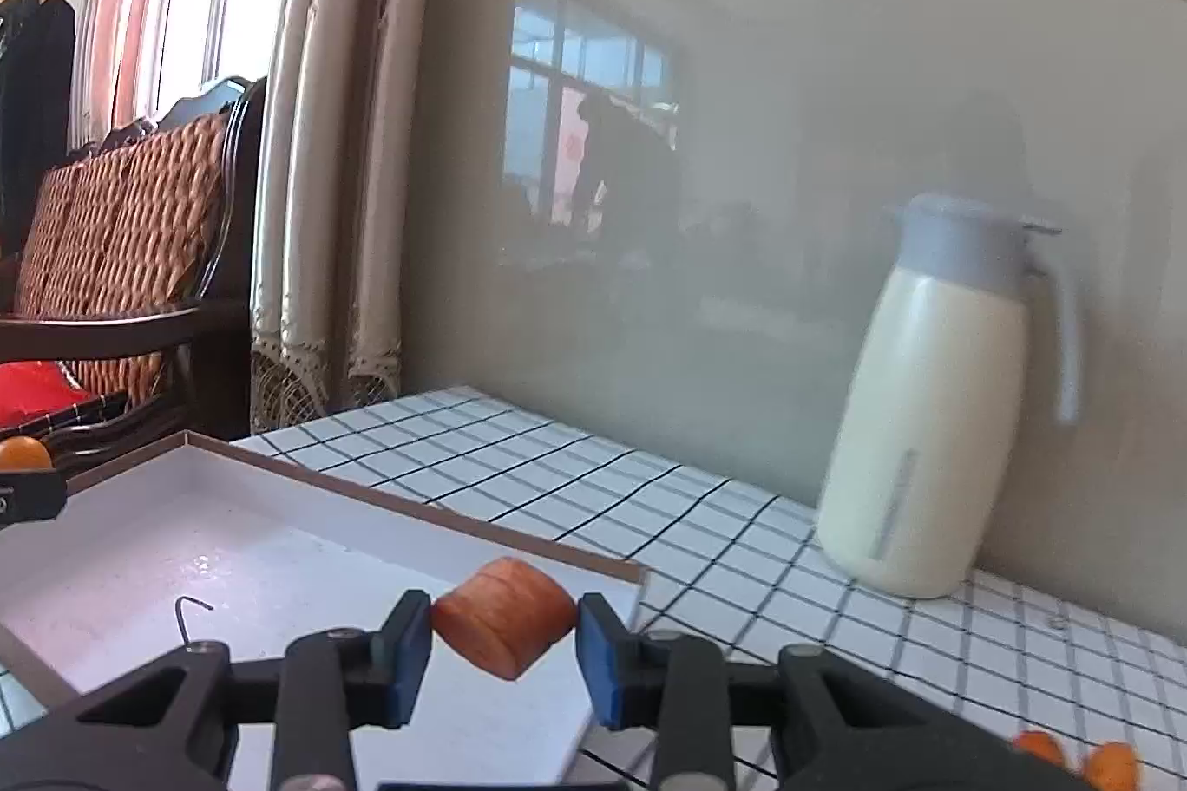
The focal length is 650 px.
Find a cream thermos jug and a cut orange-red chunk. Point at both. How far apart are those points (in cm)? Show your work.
Cream thermos jug: at (929, 420), depth ≈ 34.9 cm
Cut orange-red chunk: at (504, 629), depth ≈ 12.3 cm
Gap across the image ≈ 27.8 cm
Depth gap = 34.9 − 12.3 = 22.6 cm
Total distance = √(gap across the image² + depth gap²) = √(27.8² + 22.6²) = 35.8 cm
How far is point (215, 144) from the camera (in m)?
0.790
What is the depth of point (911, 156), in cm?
40.8
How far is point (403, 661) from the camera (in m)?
0.099
